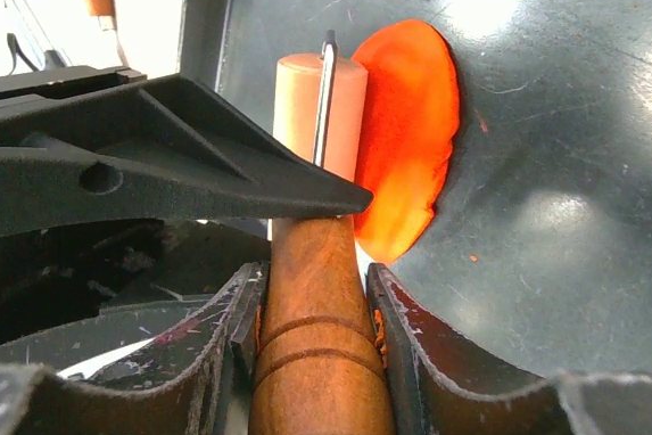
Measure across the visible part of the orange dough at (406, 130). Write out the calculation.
True span ≈ 10.3 cm
Edges: (405, 21), (408, 248)
Apparent span = √((408 - 405)² + (248 - 21)²) = 227 px
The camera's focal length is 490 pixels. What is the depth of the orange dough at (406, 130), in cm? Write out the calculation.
Depth = focal length × true span / apparent span = 490 × 10.3 / 227 = 22.2 cm
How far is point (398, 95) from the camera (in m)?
0.22
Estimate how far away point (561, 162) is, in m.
0.18
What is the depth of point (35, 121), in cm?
11.8
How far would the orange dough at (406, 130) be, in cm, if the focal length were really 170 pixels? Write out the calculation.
Depth = focal length × true span / apparent span = 170 × 10.3 / 227 = 7.7 cm
